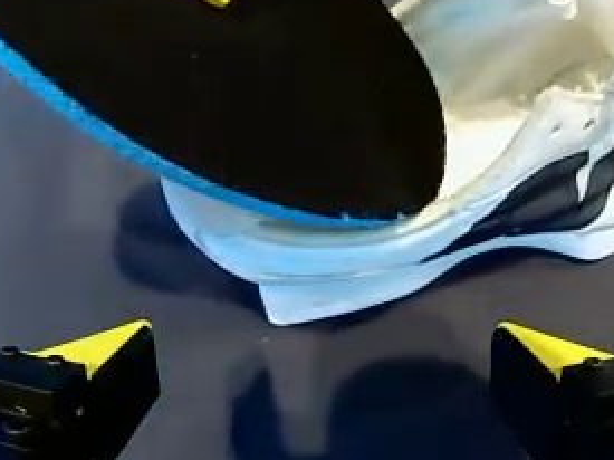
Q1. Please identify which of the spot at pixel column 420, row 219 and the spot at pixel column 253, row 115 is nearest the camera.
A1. spot at pixel column 253, row 115

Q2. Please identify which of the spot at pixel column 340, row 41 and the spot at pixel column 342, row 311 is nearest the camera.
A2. spot at pixel column 340, row 41

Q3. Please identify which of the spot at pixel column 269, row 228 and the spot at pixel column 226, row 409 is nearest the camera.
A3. spot at pixel column 269, row 228

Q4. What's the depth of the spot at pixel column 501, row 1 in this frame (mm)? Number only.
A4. 132

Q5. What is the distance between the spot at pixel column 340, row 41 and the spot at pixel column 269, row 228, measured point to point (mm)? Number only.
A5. 65

